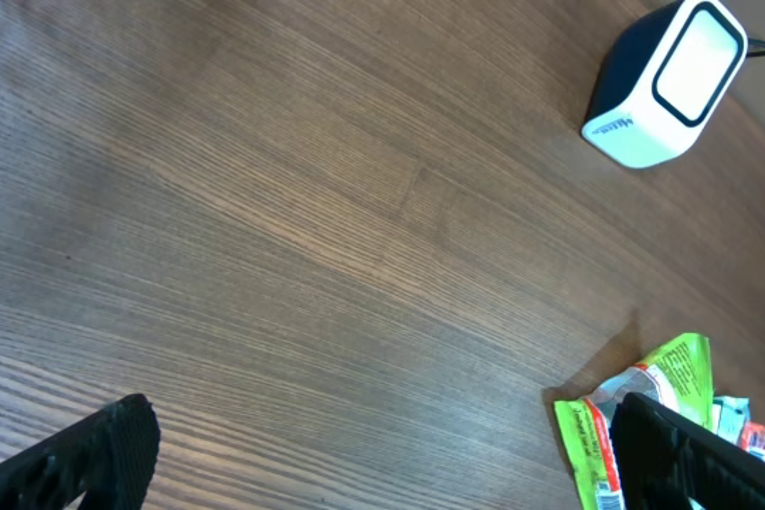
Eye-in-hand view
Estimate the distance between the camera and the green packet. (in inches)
The camera is 16.5 in from the green packet.
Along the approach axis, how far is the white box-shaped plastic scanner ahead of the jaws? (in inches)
Around 13.1 in forward.
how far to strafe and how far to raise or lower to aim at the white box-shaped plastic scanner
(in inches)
Slide 9.2 in right and 2.1 in up.
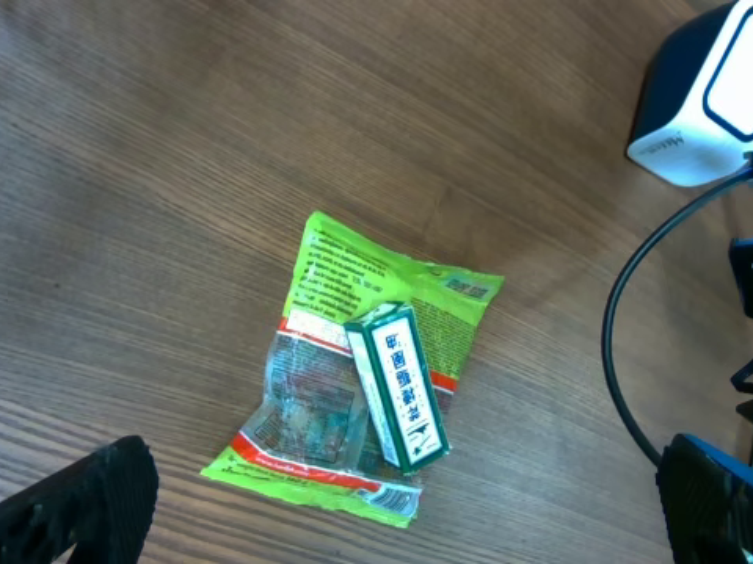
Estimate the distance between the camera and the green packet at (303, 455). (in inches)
The camera is 11.1 in from the green packet at (303, 455).
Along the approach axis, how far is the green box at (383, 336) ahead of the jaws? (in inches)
Around 6.7 in forward.
